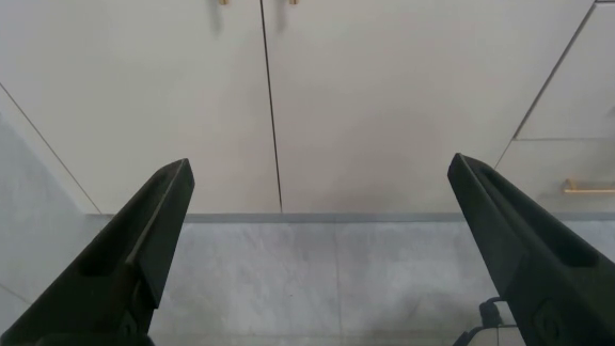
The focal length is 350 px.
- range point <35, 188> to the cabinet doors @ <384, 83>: 609 mm
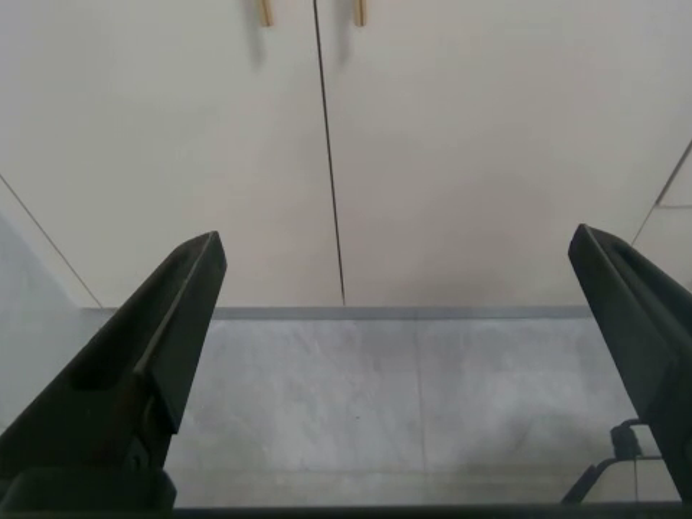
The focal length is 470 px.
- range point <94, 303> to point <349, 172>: 465 mm
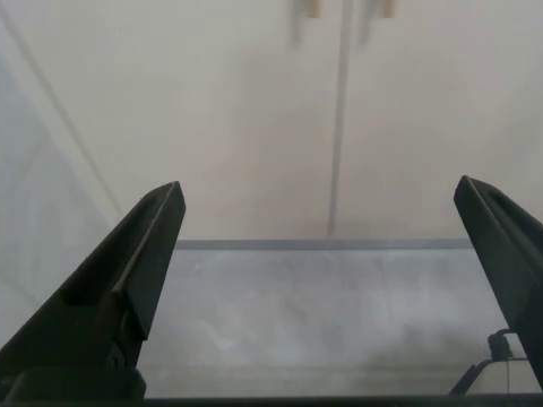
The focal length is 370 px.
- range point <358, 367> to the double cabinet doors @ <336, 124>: 440 mm
